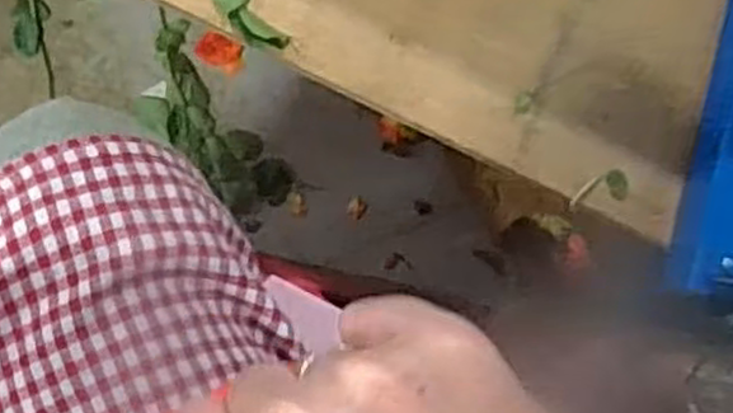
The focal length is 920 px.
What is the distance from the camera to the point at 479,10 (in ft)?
2.013

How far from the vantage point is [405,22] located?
603 millimetres

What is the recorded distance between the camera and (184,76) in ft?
2.883

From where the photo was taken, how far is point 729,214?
24.42 inches

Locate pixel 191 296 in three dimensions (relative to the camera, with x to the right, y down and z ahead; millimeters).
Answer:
(-78, 40, 405)

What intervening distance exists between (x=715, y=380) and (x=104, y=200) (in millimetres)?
408

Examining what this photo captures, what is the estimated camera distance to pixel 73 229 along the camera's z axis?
377 mm

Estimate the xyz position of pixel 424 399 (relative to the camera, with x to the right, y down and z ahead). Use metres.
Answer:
(0.012, 0.041, 0.201)

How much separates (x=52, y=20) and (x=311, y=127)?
26.4 centimetres

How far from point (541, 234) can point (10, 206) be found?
62.5 cm

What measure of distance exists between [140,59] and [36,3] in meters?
0.109

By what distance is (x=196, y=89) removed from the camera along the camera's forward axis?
88.1cm

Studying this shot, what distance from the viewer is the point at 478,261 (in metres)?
0.962

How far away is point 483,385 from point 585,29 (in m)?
0.459

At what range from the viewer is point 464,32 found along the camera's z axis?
0.610m

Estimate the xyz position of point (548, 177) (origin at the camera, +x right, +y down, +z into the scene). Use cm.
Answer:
(10.9, -1.6, 63.0)

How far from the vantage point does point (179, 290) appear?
401 mm
